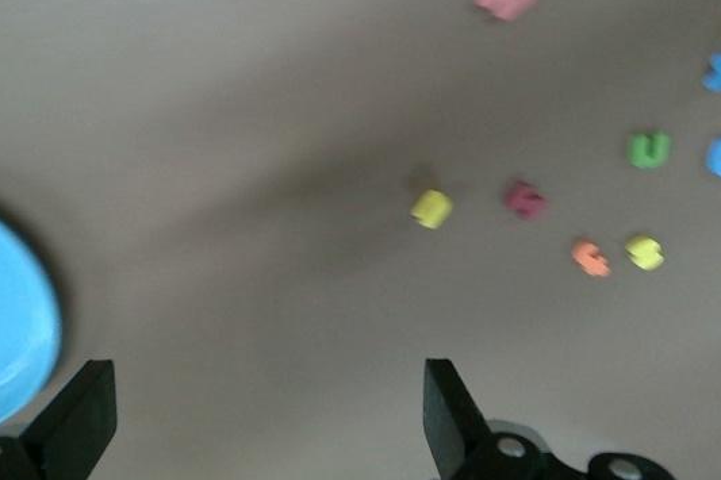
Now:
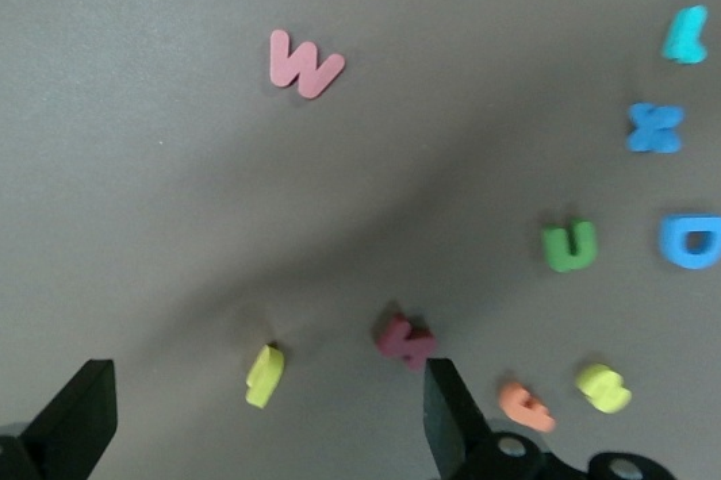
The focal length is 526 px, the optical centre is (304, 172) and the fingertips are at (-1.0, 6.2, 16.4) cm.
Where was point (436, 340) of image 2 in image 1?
[543, 202]
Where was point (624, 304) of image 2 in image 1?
[673, 197]
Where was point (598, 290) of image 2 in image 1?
[659, 184]
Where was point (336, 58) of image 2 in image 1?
out of view
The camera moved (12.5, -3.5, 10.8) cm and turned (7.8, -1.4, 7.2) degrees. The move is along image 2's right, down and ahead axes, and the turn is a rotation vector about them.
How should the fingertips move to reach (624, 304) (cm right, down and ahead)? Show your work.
In image 1: (673, 197)
Lens distortion: small
Without the rotation = (673, 197) rotated by (-7.8, 1.4, -7.2) degrees = (701, 222)
Disparity in y = 222 - 304 = -82 px
Pixels from centre = 222 - 172 = 50 px
Depth = (focal length * move down - pixels from centre * move ahead) / disparity = (526 * (-3.5) - 50 * 10.8) / (-82) = (-1841 - 540) / (-82) = -2381 / (-82) = 29.0 cm
Right of the camera ≈ 17.8 cm
Down from the camera ≈ 7.4 cm
From the fingertips = (right, down, depth) - fingertips = (17.8, 7.4, 29.0) - (-1.0, 6.2, 16.4) = (18.8, 1.2, 12.6) cm
Between the fingers? no
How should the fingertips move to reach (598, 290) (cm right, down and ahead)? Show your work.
In image 1: (659, 184)
Lens distortion: small
Without the rotation = (659, 184) rotated by (-7.8, 1.4, -7.2) degrees = (684, 210)
Disparity in x = 684 - 598 = 86 px
Pixels from centre = 684 - 304 = 380 px
Depth = (focal length * move right - pixels from centre * move ahead) / disparity = (526 * 12.5 - 380 * 10.8) / 86 = (6575 - 4104) / 86 = 2471 / 86 = 28.7 cm
Right of the camera ≈ 16.2 cm
Down from the camera ≈ 6.5 cm
From the fingertips = (right, down, depth) - fingertips = (16.2, 6.5, 28.7) - (-1.0, 6.2, 16.4) = (17.2, 0.3, 12.3) cm
Between the fingers? no
